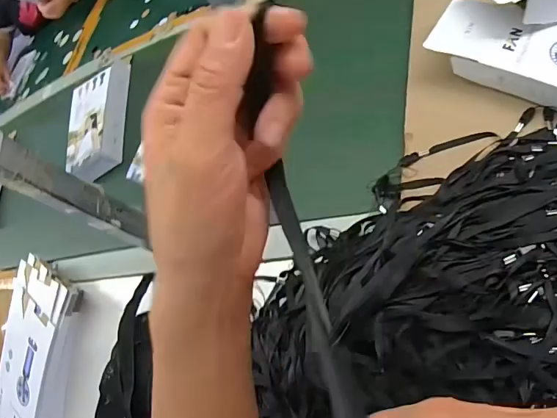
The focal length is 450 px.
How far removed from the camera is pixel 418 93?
49.0cm

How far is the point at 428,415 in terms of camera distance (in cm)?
15.6

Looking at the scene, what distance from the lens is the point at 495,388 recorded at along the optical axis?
0.284m

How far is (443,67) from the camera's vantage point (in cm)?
48.1

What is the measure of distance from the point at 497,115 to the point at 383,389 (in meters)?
0.311

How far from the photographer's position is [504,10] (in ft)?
1.412

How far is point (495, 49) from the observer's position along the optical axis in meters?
0.411

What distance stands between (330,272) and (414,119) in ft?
0.642

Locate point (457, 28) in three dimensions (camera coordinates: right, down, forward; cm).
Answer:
(18.3, -20.3, 44.0)

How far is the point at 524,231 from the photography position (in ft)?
1.151

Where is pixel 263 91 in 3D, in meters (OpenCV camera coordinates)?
(-0.008, -0.047, 0.179)

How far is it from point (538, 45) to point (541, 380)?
338 mm

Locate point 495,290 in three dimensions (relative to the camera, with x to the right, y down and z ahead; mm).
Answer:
(171, 65, 326)

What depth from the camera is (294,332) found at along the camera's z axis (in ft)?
1.355

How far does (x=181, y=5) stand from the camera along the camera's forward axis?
2.837 feet
